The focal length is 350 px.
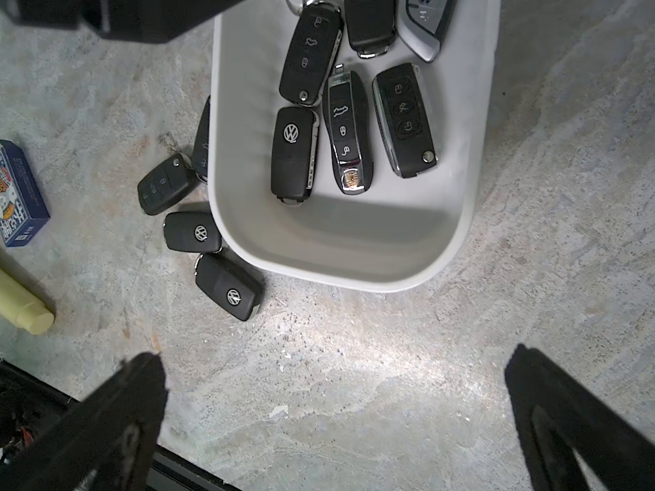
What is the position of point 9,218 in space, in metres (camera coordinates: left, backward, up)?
(0.362, -0.397, 0.031)

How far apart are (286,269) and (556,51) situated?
0.680 feet

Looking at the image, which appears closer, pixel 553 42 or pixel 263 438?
pixel 553 42

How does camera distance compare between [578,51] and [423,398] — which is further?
[423,398]

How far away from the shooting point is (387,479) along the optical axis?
0.859 ft

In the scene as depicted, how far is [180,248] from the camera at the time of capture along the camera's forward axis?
1.013 feet

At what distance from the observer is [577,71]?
0.659 ft

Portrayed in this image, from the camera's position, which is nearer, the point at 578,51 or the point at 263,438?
the point at 578,51

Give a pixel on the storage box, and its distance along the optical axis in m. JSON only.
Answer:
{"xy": [344, 276], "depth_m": 0.204}

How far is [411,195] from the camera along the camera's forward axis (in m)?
0.242

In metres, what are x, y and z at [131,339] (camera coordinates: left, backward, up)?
(0.192, -0.349, -0.084)

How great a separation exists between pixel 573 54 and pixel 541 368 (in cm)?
20.2

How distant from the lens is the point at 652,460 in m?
0.064

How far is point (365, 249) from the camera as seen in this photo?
0.250 metres

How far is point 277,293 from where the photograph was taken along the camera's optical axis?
28.7cm

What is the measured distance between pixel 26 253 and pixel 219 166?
32.8cm

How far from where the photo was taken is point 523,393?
9.2cm

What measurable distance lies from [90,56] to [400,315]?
0.395m
